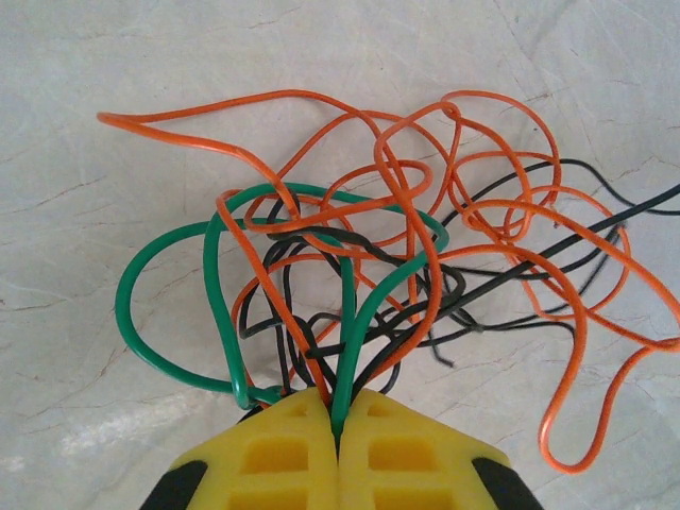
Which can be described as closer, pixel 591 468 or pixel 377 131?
pixel 377 131

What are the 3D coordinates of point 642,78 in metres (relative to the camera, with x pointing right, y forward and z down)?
(0.141, 0.189, -0.082)

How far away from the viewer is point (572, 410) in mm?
207

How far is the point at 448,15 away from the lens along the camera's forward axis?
0.462 ft

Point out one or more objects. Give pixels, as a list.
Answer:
- green cable (351, 320)

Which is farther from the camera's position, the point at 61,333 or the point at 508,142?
the point at 508,142

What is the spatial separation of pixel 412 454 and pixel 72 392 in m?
0.092

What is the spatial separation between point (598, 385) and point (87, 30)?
0.257 m

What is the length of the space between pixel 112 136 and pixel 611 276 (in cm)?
22.0

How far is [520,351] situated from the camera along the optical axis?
183 mm

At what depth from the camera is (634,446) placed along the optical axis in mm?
238

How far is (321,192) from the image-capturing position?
12.8 cm

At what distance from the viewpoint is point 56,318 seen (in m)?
0.106

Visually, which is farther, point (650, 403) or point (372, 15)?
point (650, 403)

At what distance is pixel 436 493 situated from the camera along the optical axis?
0.190 ft

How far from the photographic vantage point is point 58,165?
10.1cm

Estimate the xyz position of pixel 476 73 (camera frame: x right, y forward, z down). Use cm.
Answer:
(5.1, 15.0, -6.6)

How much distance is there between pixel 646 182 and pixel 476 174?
0.111 metres
